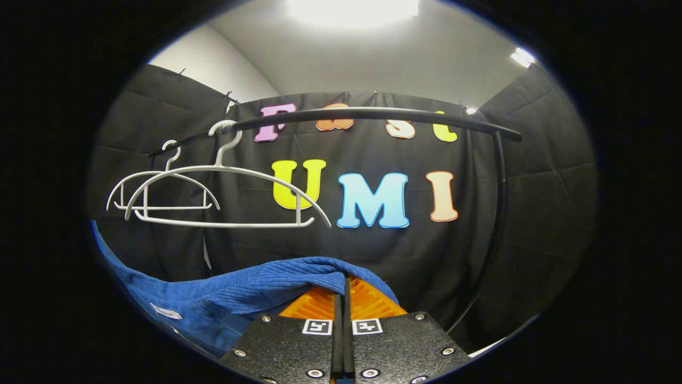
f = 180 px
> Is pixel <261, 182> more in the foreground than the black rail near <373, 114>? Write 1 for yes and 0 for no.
0
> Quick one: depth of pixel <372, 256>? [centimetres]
78.4 cm
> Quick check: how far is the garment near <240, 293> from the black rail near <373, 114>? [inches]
9.2 in
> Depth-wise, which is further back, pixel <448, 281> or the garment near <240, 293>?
pixel <448, 281>
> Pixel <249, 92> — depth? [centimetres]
183.9 cm
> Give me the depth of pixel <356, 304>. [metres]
0.086 m
